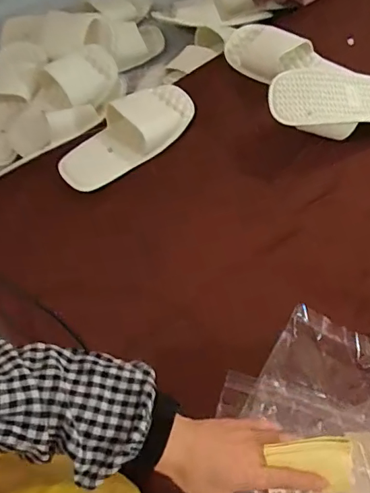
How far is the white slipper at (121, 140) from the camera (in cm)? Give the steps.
Edges: (59, 174), (190, 96)
Physical span parallel to the image plane ≈ 23.1 cm
Span in pixels = √((190 − 59)² + (174 − 96)²) = 152 px
Focal length ≈ 480 px
Depth = focal length × physical span ÷ span in pixels = 480 × 23.1 ÷ 152 = 72.9 cm
